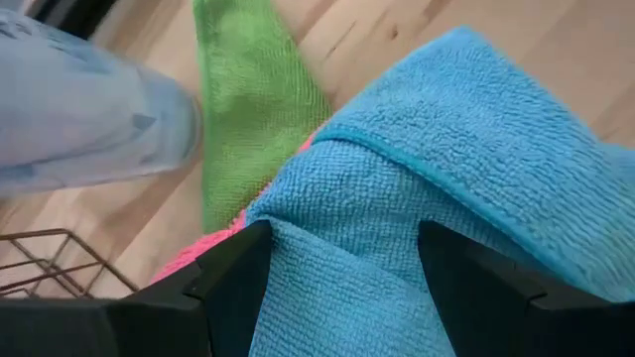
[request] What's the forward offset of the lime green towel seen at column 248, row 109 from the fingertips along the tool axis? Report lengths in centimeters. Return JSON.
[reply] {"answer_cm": 6}
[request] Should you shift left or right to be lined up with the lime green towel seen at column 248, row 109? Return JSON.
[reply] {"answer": "left"}
